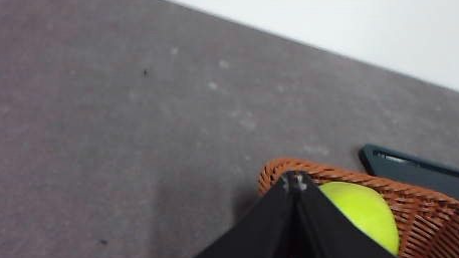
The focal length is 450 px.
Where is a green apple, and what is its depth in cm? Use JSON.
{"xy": [366, 216], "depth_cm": 28.7}
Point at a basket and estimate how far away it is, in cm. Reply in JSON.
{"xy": [437, 230], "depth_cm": 38.4}
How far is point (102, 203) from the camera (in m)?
0.32
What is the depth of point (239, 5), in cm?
78.4
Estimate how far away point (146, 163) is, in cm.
37.7
